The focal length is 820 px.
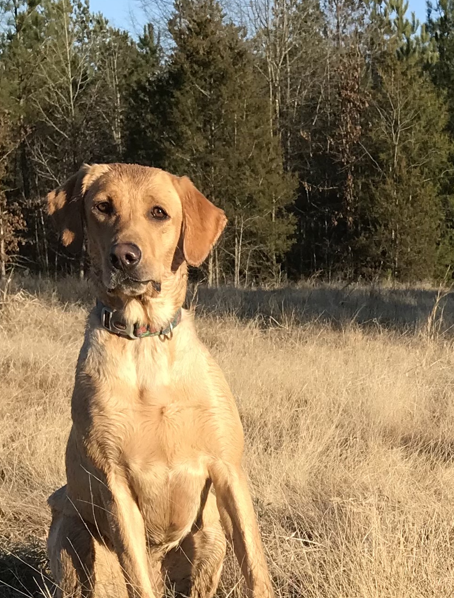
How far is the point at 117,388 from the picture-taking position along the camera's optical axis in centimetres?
263

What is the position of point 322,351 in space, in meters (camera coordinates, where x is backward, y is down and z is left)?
(-7.27, 0.46, -0.84)

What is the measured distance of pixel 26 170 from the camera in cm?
2497

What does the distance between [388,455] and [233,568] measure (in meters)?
1.55

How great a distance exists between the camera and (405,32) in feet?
90.4

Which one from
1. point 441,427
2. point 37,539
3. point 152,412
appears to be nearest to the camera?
point 152,412

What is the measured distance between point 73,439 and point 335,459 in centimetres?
194

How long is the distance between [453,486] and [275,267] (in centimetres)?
1679

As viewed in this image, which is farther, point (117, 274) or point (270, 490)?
point (270, 490)

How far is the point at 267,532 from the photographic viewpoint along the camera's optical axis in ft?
11.1

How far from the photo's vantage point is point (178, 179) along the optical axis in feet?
9.59

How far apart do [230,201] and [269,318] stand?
33.2ft

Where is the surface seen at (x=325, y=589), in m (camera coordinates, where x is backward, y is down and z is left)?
(-2.72, 0.95, -0.32)

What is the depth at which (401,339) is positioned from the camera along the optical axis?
7.98 meters

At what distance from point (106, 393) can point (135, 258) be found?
0.44 meters

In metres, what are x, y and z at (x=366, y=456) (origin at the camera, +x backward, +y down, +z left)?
(-4.36, 0.83, -0.73)

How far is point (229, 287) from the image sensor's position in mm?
14822

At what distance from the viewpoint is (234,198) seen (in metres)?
19.6

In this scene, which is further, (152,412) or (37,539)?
(37,539)

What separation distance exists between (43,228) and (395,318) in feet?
55.1

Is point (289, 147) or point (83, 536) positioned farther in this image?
point (289, 147)

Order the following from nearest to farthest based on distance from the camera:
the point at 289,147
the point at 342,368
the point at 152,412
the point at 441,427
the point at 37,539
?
1. the point at 152,412
2. the point at 37,539
3. the point at 441,427
4. the point at 342,368
5. the point at 289,147

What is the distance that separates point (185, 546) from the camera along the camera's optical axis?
2.87 meters
